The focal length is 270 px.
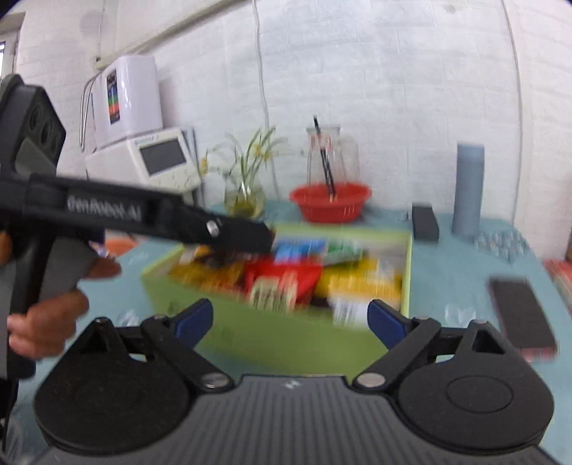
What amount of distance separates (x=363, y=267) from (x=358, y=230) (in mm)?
67

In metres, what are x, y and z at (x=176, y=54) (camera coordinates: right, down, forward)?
(-0.425, -0.658, 0.708)

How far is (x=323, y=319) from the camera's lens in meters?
0.172

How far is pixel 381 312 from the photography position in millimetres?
115

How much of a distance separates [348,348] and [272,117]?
656 millimetres

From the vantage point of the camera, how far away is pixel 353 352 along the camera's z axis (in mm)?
173

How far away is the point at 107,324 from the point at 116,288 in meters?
0.419

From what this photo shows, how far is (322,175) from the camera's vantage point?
59.6 centimetres

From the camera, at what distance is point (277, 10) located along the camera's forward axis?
525 millimetres

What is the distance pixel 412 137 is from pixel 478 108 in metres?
0.186

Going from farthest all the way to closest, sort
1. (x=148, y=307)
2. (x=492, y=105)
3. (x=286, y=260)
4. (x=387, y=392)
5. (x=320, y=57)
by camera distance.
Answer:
(x=320, y=57) > (x=492, y=105) > (x=148, y=307) > (x=286, y=260) > (x=387, y=392)

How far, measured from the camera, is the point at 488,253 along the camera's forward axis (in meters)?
0.377

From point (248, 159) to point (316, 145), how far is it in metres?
0.182

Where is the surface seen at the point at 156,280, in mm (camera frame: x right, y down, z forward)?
(-146, 43, 248)

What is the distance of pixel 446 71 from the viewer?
43.9 centimetres

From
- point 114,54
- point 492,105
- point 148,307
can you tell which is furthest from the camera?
point 114,54

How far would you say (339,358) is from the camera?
0.180 metres

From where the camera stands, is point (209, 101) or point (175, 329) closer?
point (175, 329)

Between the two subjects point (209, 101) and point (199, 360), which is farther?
point (209, 101)

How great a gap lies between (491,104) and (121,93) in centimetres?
100.9

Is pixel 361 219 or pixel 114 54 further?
pixel 114 54

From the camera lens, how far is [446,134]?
50.3 cm

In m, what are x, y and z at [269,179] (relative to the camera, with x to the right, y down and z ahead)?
(-0.076, -0.174, 0.758)
